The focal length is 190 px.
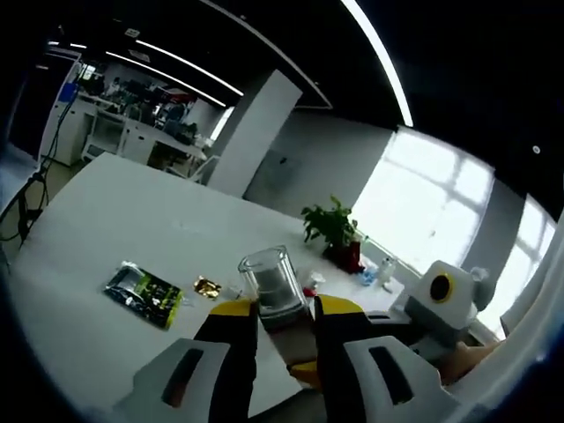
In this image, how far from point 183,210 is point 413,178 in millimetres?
2649

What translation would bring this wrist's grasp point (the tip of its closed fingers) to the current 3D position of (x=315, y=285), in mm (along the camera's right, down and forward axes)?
(70, 115, 267)

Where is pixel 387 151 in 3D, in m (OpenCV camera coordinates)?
(1.542, -0.913, 2.434)

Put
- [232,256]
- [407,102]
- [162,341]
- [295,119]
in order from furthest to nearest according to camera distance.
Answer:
[295,119]
[407,102]
[232,256]
[162,341]

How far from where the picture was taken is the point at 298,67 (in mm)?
2298

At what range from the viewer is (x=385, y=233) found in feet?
7.425

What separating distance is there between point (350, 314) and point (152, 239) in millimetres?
535

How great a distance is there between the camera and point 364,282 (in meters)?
0.990

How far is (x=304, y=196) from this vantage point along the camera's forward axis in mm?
3187

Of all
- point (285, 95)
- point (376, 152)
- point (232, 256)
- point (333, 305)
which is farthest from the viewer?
point (285, 95)

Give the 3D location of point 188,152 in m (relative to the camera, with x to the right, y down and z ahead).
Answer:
(-1.308, -0.792, 2.167)

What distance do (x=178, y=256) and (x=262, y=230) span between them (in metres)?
0.582

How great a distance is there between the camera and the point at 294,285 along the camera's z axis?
95 millimetres

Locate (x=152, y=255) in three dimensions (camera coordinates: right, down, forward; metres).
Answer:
(-0.339, 0.111, 0.374)

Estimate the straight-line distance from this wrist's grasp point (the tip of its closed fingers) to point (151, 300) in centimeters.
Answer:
31.8

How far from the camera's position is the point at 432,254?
176.7cm

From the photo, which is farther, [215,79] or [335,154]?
[215,79]

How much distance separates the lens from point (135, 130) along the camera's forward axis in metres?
1.497

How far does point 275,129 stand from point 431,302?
328.9cm

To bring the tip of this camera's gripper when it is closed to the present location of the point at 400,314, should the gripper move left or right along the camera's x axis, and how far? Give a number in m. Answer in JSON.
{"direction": "right", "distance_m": 0.121}

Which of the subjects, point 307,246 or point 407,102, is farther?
point 407,102

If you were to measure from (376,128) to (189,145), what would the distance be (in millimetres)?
3083

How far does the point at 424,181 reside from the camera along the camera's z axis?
2.002m

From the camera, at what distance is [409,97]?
1800 millimetres

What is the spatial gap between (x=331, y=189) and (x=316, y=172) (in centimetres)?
46.2

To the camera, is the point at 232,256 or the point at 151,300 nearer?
the point at 151,300

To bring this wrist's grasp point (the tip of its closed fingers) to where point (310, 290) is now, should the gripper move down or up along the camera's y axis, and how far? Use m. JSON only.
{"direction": "down", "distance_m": 0.128}
